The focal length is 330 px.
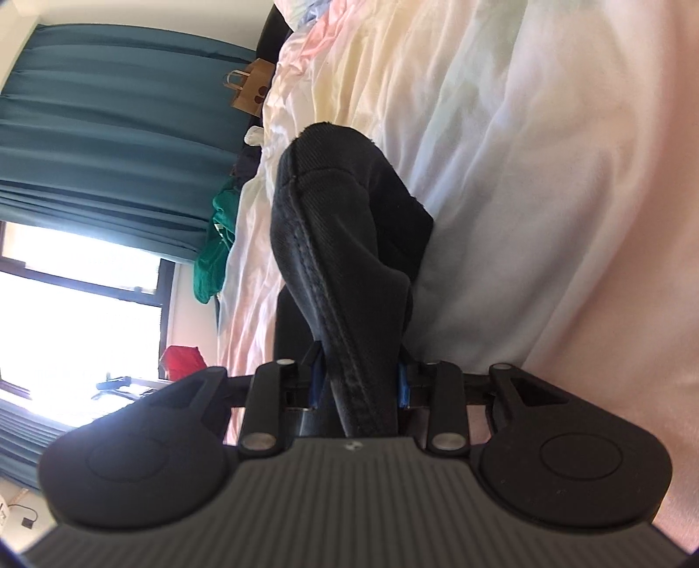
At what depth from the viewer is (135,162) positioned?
1.37m

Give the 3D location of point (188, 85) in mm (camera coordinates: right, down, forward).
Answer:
(-947, -1052, 1451)

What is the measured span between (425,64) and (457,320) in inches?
7.16

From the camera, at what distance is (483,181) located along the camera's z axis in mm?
139

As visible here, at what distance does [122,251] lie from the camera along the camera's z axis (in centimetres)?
152.7

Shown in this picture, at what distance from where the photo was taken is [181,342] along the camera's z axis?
5.388ft

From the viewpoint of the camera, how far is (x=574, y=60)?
0.277 feet

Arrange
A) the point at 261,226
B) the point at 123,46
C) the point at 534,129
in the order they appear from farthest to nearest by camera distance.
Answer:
the point at 123,46 → the point at 261,226 → the point at 534,129

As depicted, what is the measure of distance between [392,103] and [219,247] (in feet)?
4.62

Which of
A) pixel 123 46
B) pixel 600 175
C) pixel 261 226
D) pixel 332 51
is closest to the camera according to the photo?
pixel 600 175

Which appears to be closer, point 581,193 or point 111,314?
point 581,193

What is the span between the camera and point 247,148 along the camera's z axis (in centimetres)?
126.3

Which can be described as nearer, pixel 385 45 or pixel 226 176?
pixel 385 45

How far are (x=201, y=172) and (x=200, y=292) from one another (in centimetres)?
63.2

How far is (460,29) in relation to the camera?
0.17 meters

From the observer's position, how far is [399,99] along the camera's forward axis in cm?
22.1

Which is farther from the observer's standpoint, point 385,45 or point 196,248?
point 196,248

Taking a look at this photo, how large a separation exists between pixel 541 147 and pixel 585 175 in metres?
0.02

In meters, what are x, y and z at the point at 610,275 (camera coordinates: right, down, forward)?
(0.075, 0.001, 0.075)

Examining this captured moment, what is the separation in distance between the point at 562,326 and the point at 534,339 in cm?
1.3

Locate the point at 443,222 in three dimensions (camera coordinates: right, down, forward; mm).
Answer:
(46, -25, 164)

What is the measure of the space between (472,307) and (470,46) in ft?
0.51

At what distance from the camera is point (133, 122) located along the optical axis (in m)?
1.34
